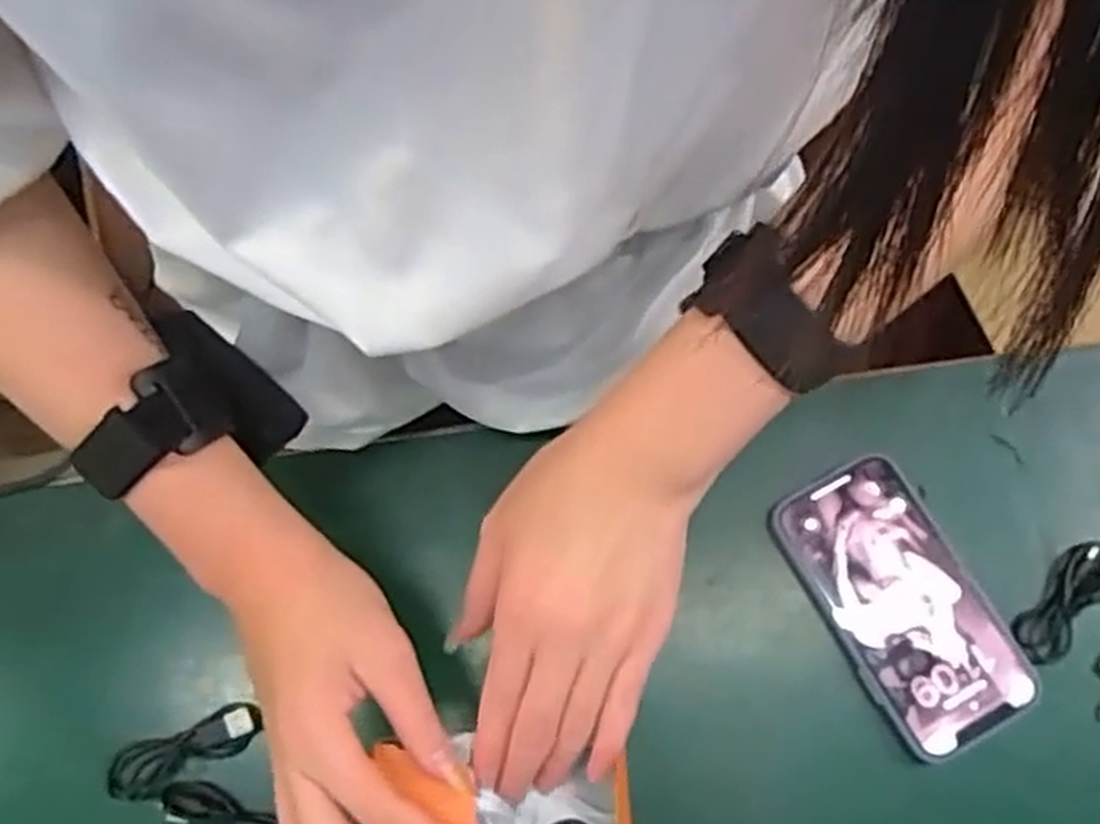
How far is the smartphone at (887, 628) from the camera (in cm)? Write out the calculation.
Edge pixels: (821, 479), (983, 736)
True span across the view: about 15.7 cm
Span in the image = sqrt((983 - 821)^2 + (736 - 479)^2) = 304 px
Focal length: about 970 px
Distance = focal length * true span / span in the image = 970 * 15.7 / 304 = 50.1 cm
